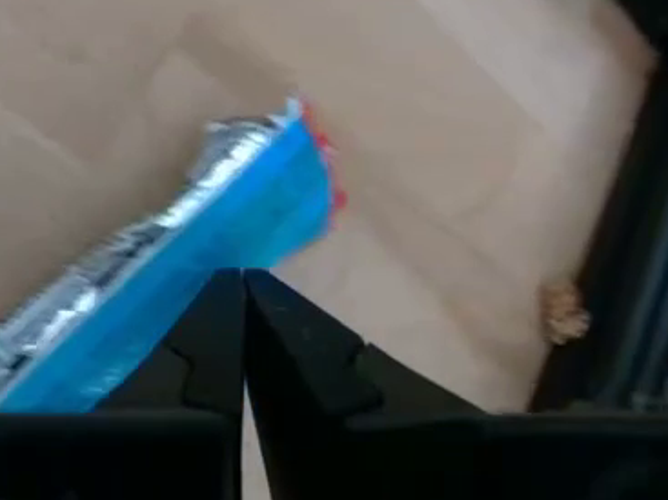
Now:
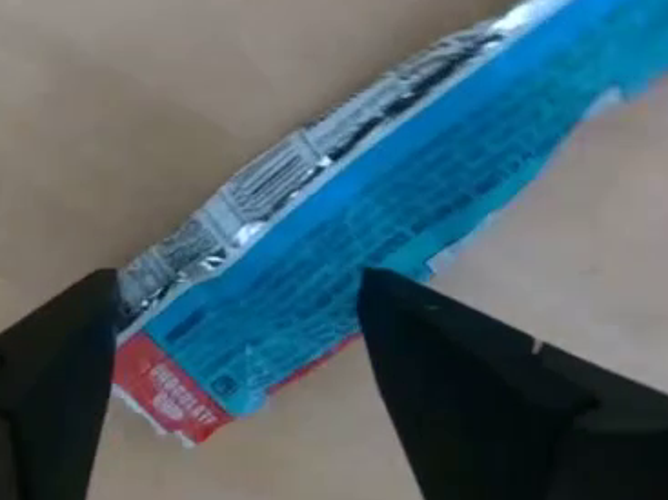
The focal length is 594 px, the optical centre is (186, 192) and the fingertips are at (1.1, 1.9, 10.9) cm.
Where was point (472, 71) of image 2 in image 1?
[145, 263]
